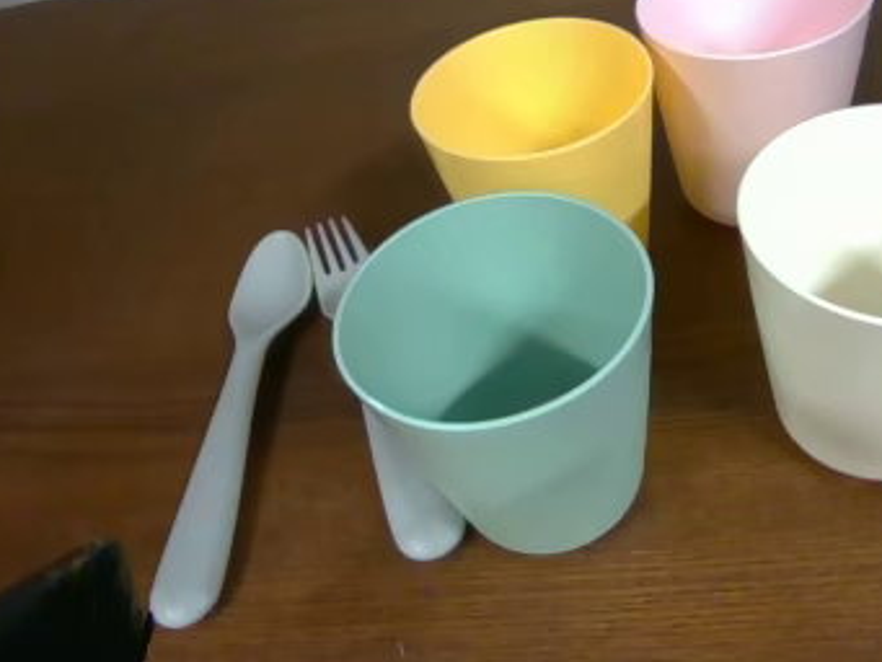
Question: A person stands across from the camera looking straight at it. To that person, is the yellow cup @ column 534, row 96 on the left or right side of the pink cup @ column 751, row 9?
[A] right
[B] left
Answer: [A]

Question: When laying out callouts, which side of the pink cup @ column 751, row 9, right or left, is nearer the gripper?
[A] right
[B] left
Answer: [B]

